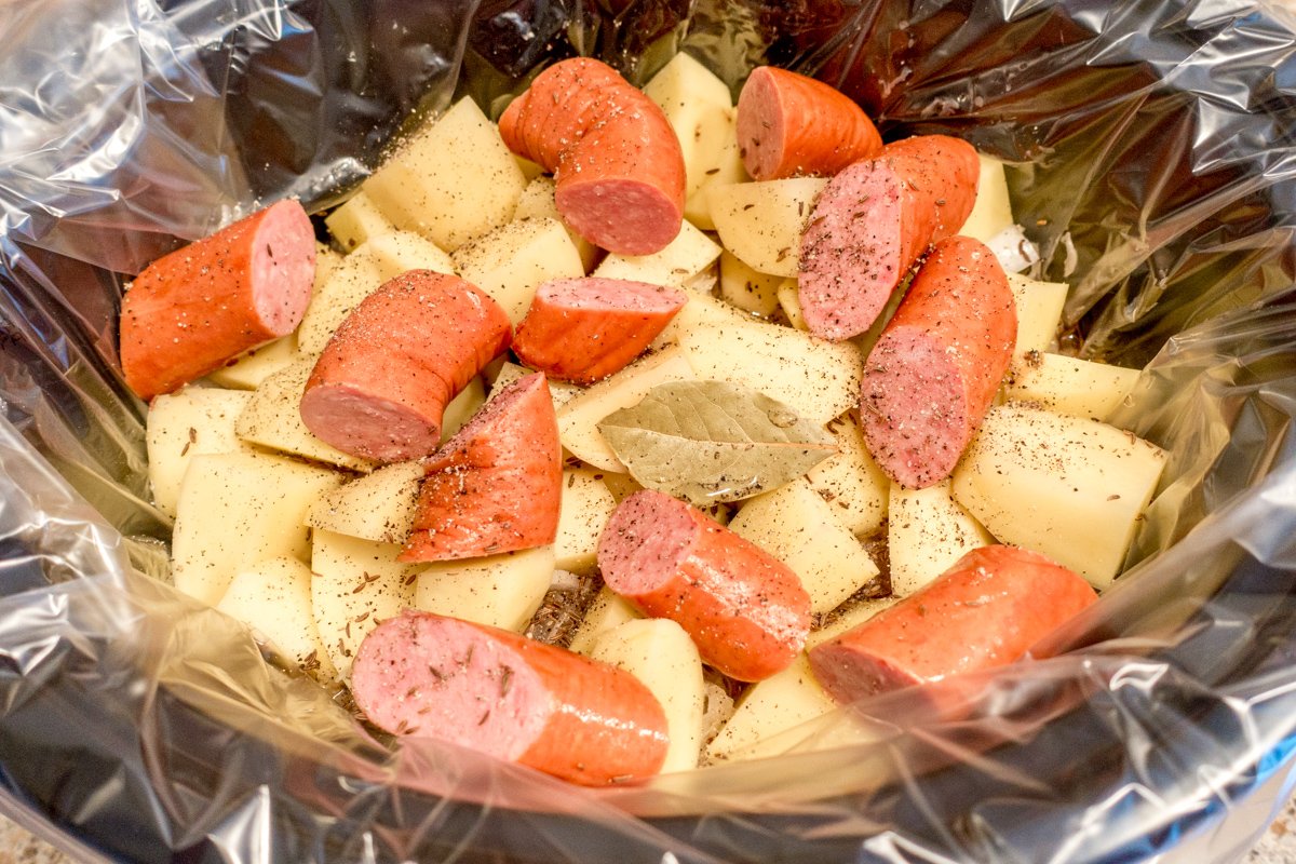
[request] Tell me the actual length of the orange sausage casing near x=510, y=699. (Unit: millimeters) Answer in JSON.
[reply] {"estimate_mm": 67}
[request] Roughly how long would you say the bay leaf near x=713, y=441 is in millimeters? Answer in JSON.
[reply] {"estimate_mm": 58}
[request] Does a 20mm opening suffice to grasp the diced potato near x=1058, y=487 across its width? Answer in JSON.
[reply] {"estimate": false}
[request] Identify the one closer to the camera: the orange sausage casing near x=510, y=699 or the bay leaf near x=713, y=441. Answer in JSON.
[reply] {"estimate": "orange sausage casing"}
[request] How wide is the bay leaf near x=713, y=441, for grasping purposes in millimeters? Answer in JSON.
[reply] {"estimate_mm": 30}
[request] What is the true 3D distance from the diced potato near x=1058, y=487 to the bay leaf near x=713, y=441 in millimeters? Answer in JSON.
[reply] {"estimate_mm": 84}
